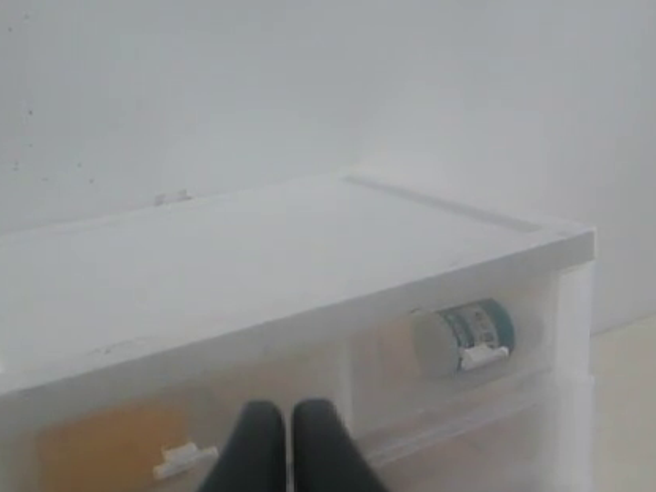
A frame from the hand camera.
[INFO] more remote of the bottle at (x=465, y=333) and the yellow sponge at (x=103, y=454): The bottle.
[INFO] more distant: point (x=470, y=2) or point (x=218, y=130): Point (x=470, y=2).
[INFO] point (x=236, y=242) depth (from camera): 471 millimeters.
